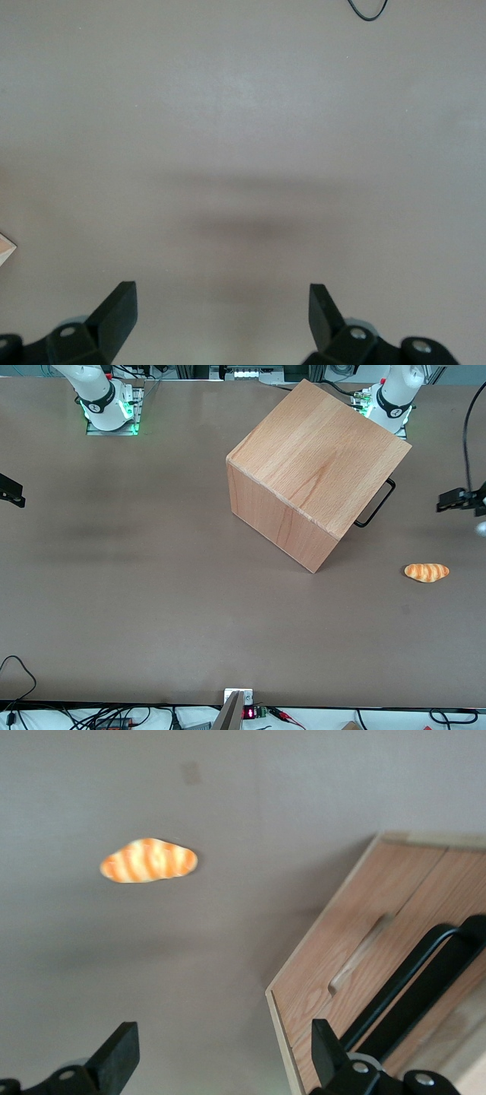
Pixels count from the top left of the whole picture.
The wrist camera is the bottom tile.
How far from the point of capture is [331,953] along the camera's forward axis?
1.323 feet

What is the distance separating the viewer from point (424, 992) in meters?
0.253

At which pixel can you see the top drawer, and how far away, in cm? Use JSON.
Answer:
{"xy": [426, 958], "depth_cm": 24.8}

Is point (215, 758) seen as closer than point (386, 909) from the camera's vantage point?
No

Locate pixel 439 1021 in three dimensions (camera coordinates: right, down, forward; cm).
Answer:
(15.9, 8.5, 23.9)

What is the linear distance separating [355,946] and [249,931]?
190mm

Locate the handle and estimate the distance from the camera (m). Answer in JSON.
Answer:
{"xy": [426, 974], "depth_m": 0.257}

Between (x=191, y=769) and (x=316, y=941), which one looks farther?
(x=316, y=941)

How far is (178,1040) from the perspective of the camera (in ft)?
1.832

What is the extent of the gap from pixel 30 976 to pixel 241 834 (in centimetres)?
42.2

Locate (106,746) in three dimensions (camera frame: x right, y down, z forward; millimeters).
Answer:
(-190, -231, 399)

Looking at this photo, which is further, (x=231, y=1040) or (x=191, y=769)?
(x=231, y=1040)

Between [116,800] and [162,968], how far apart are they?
0.274m

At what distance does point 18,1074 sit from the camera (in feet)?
1.797

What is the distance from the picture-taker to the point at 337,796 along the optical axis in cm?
44.4

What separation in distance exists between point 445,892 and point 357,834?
0.211 metres

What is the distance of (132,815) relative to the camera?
1.406ft

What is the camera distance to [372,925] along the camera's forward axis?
1.158ft

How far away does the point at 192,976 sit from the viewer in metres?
0.518
